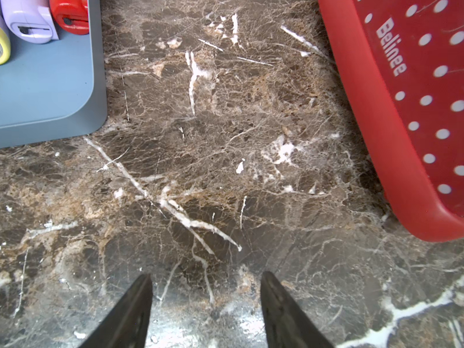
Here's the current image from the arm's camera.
Q: need the TCP aimed at the red flashlight, camera frame up or down?
A: Per the wrist feed, pointing the jaws at the red flashlight needs a move up.
Q: Measure the sideways offset of the red flashlight from the jaws.
A: To line the gripper up with the red flashlight, it needs to move 0.135 metres left.
Q: How much does the wrist need to advance for the fingertips to be even with the red flashlight?
A: The forward distance from the fingertips along the tool axis to the red flashlight is 0.169 metres.
